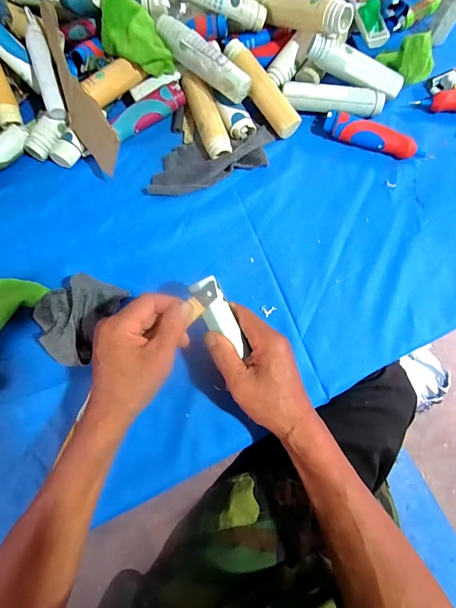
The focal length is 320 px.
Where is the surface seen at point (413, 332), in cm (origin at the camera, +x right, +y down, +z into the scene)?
(22.2, 3.4, 37.6)

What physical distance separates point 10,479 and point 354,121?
59.5cm

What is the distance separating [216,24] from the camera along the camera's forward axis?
0.42m

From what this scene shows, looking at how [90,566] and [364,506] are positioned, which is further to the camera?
[90,566]

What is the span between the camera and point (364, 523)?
0.861 ft

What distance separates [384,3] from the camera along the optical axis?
0.44m

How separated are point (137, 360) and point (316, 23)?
1.532 feet

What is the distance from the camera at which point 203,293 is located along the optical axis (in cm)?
31.4

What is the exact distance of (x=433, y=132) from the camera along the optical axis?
447 millimetres

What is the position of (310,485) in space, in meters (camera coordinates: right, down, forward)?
(0.074, 0.164, 0.286)

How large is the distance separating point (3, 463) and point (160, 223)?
32.9cm

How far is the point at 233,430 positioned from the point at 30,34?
55.8 cm

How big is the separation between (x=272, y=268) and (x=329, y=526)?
27.0cm

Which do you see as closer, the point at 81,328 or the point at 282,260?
the point at 81,328

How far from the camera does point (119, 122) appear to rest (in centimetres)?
42.3

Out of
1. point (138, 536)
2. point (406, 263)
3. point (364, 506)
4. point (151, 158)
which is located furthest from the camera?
point (138, 536)

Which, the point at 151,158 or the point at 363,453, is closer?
the point at 363,453

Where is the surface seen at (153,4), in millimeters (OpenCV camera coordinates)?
(-98, -392, 414)

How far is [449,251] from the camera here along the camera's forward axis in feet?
1.32

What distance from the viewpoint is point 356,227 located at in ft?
1.34

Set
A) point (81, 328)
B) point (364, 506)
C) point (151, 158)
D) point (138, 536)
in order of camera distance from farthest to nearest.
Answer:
point (138, 536) > point (151, 158) > point (81, 328) > point (364, 506)

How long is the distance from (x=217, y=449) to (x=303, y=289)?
21.0cm

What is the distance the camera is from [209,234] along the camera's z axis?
16.15 inches
